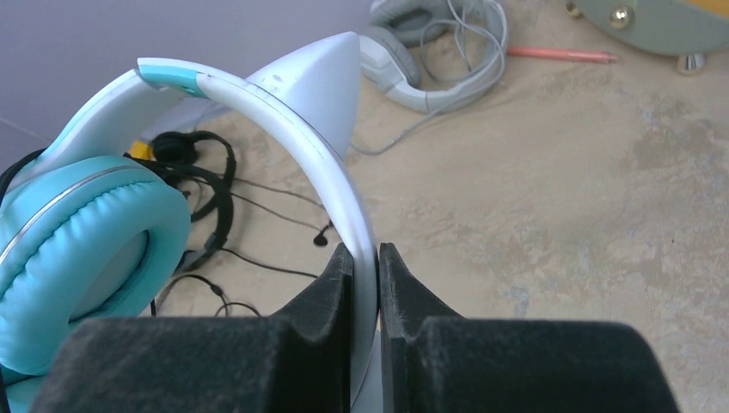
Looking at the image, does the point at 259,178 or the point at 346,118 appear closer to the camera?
the point at 346,118

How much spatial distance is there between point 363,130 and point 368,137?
1.6cm

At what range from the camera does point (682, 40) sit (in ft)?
1.245

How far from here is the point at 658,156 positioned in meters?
0.401

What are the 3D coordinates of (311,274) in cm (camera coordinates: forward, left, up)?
(50.6, 8.1, -8.3)

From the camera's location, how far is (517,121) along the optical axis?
0.475 m

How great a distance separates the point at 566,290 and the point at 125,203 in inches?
15.67

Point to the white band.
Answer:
[344,184]

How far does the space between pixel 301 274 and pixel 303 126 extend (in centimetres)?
40.5

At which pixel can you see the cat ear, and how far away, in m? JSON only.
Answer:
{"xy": [322, 82], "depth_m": 0.144}

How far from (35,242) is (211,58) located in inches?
22.69

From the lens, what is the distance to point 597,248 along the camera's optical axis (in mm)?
392

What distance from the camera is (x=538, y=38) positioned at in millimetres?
503

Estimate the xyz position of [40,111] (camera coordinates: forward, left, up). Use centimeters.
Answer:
(68.6, 61.5, 18.8)

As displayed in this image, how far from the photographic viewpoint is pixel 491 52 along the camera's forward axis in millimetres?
474

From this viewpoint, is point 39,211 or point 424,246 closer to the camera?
point 39,211

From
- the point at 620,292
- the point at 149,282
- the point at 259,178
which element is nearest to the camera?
the point at 149,282

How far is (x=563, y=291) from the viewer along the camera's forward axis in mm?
390

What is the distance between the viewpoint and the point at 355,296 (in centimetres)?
9.1
